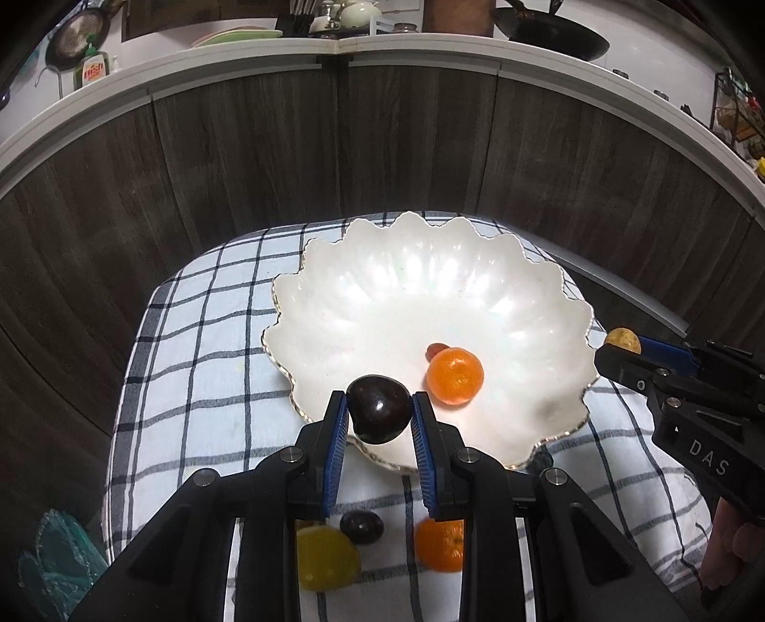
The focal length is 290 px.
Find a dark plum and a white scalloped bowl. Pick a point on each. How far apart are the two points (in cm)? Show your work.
Dark plum: pixel (381, 409), depth ~ 10.8 cm
White scalloped bowl: pixel (365, 305), depth ~ 30.7 cm
Offset across the image ~ 5.5 cm
Depth offset = 30.7 - 10.8 = 19.9 cm
Distance = sqrt(offset across the image**2 + depth offset**2) = sqrt(5.5**2 + 19.9**2) = 20.6 cm
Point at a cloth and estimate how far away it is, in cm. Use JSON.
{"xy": [205, 398], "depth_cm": 22.8}
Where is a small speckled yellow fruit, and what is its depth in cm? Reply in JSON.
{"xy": [622, 338], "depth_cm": 12.3}
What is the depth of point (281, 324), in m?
0.220
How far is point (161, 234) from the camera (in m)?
0.389
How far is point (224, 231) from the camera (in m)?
0.510
